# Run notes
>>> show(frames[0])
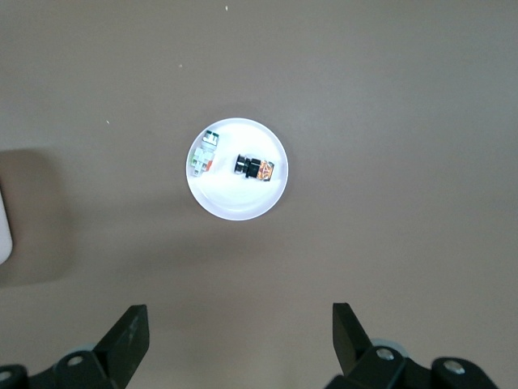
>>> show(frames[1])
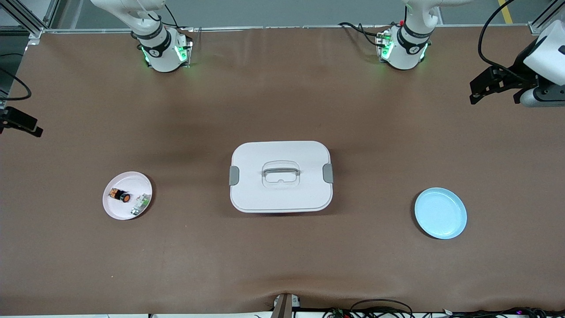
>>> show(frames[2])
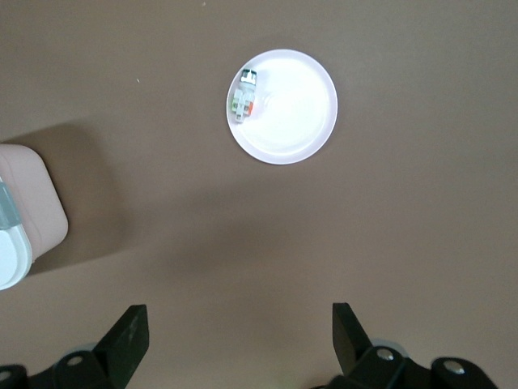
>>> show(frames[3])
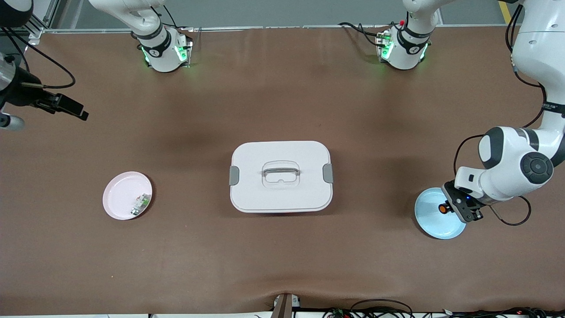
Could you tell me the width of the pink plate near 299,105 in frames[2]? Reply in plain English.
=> 186 millimeters, roughly.
